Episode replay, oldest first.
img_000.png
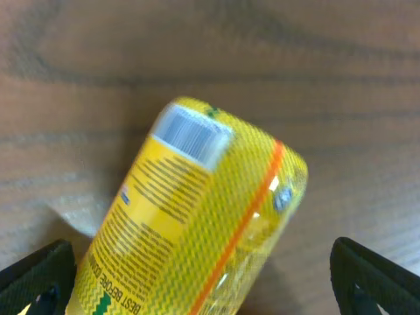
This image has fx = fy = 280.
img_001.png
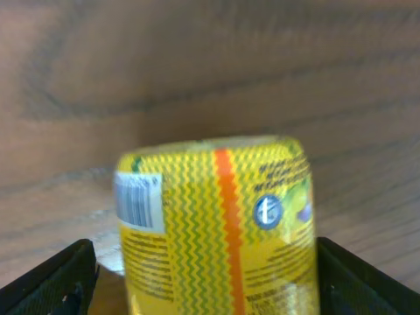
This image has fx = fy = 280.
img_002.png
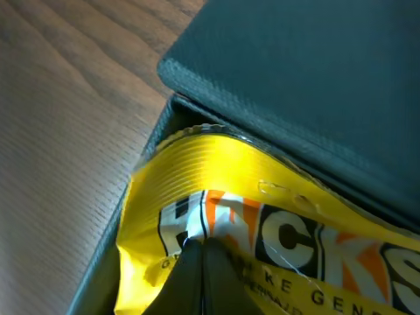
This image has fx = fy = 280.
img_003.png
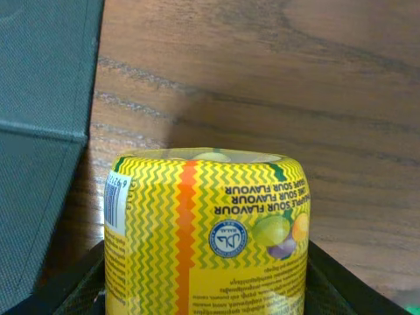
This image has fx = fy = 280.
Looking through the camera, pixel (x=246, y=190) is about 6.1 cm away.
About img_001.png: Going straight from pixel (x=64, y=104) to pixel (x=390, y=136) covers 13.3 cm.
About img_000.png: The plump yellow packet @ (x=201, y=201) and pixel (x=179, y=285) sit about 2.4 cm from each other.
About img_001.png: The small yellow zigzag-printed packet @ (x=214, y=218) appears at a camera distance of 6.8 cm.
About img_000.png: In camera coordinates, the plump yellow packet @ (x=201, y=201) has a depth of 7.8 cm.
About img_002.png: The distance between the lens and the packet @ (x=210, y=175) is 9.1 cm.
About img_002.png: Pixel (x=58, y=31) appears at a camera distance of 14.8 cm.
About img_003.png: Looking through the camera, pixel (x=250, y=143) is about 11.0 cm away.
